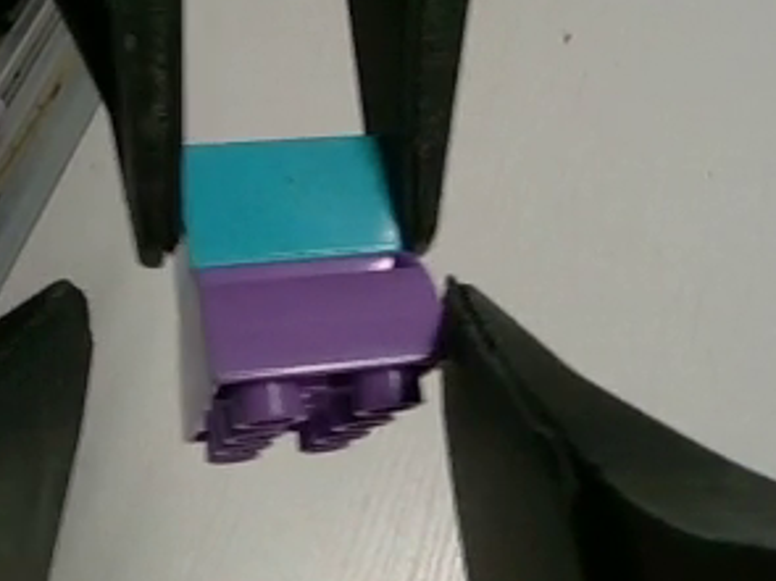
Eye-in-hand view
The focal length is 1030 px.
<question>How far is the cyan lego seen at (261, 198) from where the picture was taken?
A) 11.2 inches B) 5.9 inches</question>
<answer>B)</answer>
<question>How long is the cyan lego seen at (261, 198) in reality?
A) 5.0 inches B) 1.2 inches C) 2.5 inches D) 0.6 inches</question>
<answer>B)</answer>
